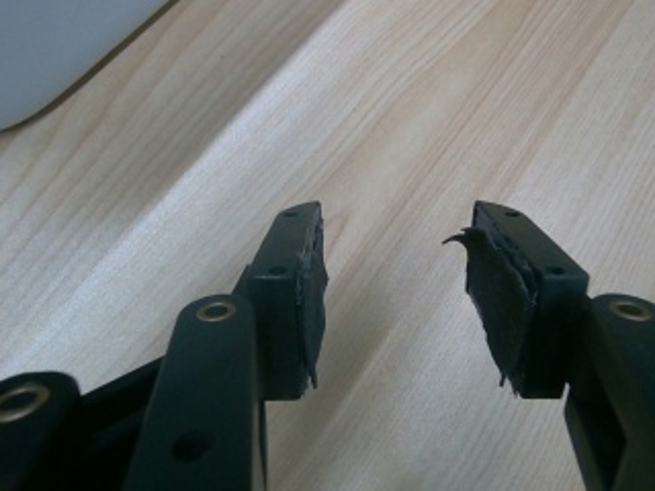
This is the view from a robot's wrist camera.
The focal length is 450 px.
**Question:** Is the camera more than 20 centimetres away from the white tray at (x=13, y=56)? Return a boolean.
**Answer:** False

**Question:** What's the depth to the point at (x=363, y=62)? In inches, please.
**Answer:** That's 6.4 inches.

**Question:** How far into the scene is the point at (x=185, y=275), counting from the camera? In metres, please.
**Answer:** 0.139 metres from the camera.

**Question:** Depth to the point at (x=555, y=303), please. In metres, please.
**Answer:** That's 0.070 metres.

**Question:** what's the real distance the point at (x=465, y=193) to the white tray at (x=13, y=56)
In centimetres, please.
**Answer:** I get 15.0 centimetres.

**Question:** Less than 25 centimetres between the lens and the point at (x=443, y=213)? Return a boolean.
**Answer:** True

